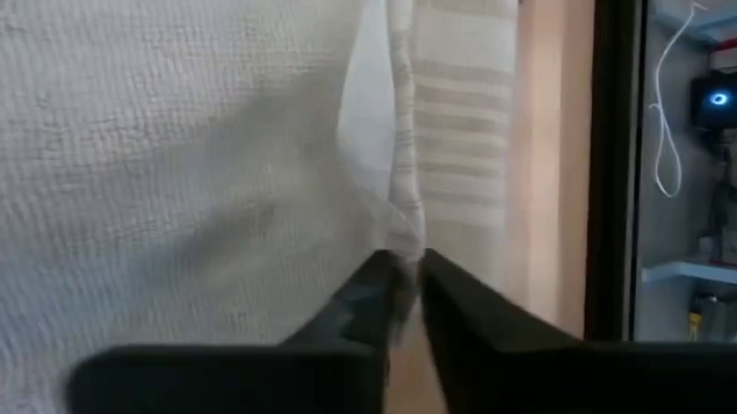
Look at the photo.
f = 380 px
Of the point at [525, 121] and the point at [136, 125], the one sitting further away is the point at [525, 121].
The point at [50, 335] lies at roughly 9.0 cm from the camera.
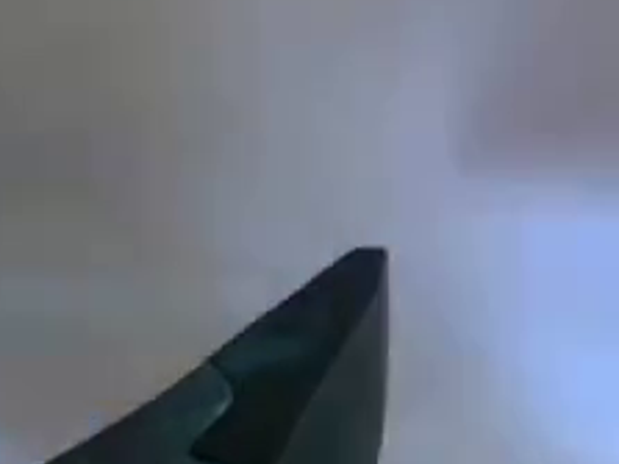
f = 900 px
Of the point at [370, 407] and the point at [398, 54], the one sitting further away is the point at [398, 54].
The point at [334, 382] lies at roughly 8.0 cm from the camera.
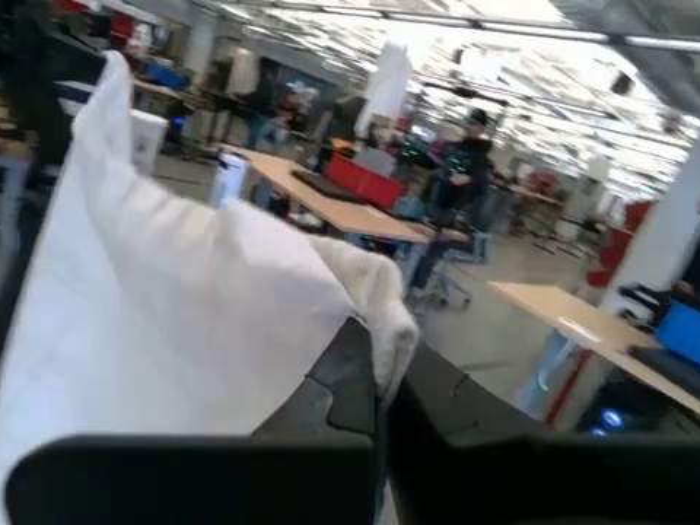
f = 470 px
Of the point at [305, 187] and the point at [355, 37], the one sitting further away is the point at [355, 37].
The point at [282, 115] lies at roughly 546.9 cm from the camera.
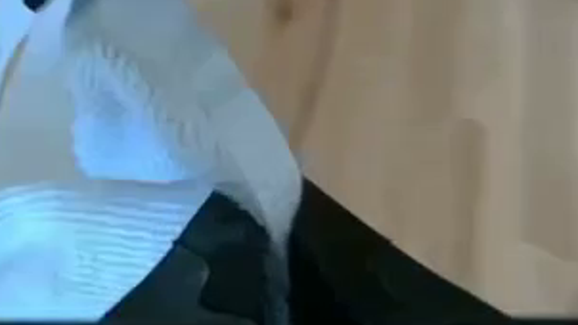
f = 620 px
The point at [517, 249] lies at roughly 35.8 cm from the camera.
